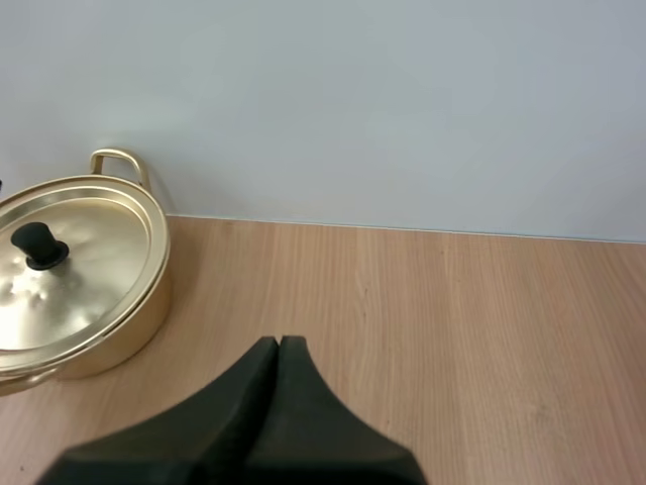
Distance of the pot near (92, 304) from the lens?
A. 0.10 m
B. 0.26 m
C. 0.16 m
B
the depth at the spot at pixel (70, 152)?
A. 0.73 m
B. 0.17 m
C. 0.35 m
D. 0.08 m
C
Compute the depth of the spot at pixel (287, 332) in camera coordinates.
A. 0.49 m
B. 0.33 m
B
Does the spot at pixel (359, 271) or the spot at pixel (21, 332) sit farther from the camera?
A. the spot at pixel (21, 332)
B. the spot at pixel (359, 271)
B
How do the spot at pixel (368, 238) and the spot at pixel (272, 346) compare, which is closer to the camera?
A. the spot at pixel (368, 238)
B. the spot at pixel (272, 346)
B
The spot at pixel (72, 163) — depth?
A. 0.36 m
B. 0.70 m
A
